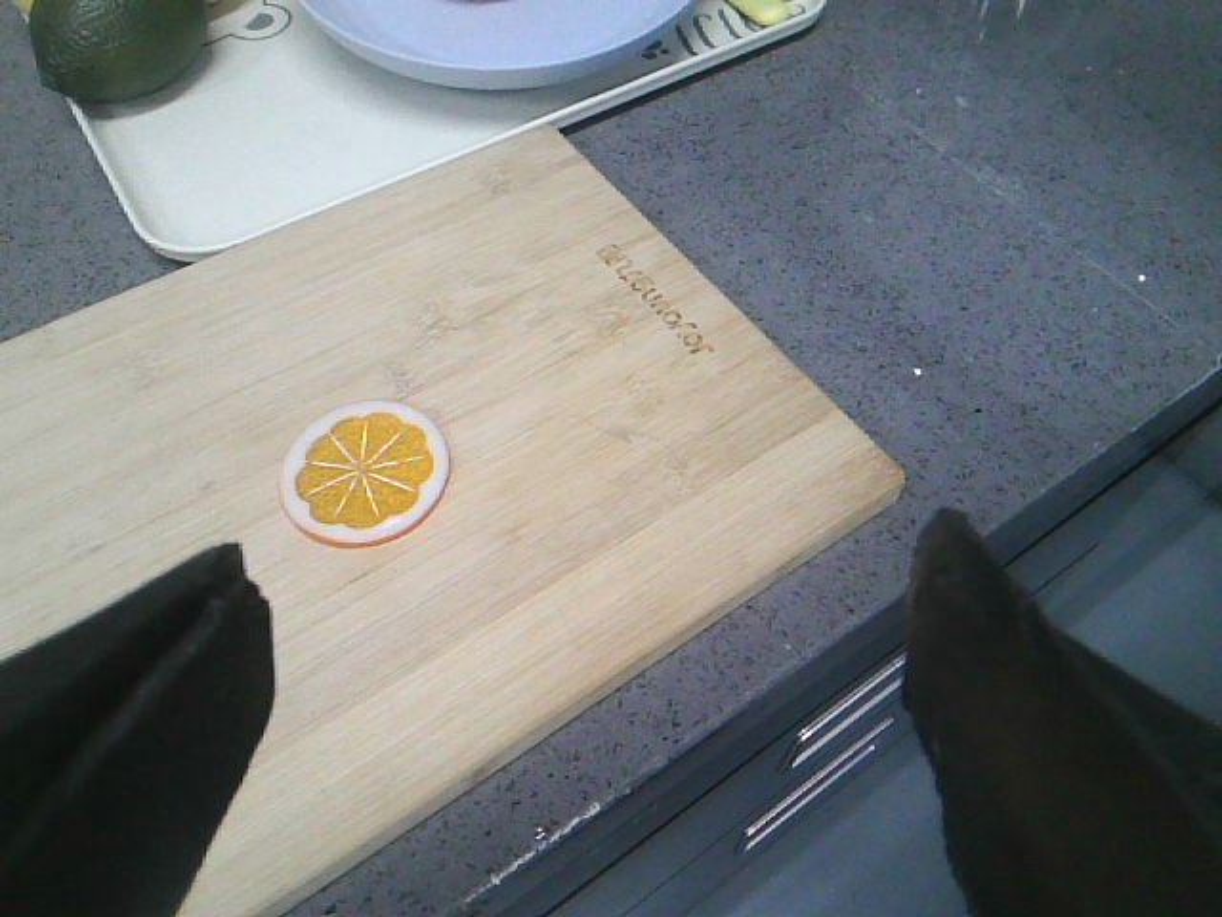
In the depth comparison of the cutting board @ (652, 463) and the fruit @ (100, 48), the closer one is the cutting board.
